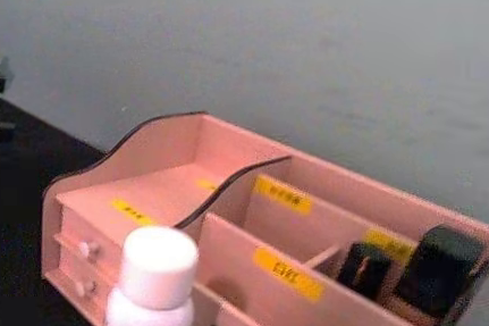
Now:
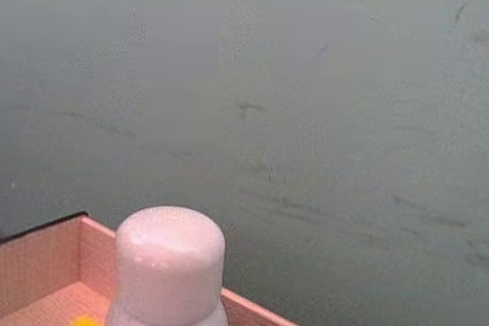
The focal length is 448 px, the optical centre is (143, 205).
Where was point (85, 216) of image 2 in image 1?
[205, 114]
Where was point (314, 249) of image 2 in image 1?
[368, 149]
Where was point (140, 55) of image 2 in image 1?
[252, 5]
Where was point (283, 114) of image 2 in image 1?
[357, 50]
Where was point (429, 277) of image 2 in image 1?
[448, 166]
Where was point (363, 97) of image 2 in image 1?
[416, 38]
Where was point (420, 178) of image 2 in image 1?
[449, 95]
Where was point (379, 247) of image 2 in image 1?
[415, 145]
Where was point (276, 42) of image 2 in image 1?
out of view
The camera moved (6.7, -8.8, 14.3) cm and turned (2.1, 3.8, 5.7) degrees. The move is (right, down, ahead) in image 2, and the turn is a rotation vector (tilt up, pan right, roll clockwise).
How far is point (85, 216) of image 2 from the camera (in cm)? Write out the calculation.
In image 1: (205, 114)
Lens distortion: small
Corrected for the turn = (205, 114) rotated by (-2.1, -3.8, -5.7) degrees = (166, 127)
Disparity in y = 127 - 216 = -89 px
Pixels from centre = 127 - 205 = -78 px
Depth = (focal length × move down - pixels from centre × move ahead) / disparity = (448 × (-8.8) - (-78) × 14.3) / (-89) = (-3942.4 - (-1115.4)) / (-89) = -2827 / (-89) = 31.8 cm
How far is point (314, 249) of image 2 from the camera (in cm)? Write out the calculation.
In image 1: (368, 149)
Lens distortion: small
Corrected for the turn = (368, 149) rotated by (-2.1, -3.8, -5.7) degrees = (325, 147)
Disparity in y = 147 - 249 = -102 px
Pixels from centre = 147 - 205 = -58 px
Depth = (focal length × move down - pixels from centre × move ahead) / disparity = (448 × (-8.8) - (-58) × 14.3) / (-102) = (-3942.4 - (-829.4)) / (-102) = -3113 / (-102) = 30.5 cm
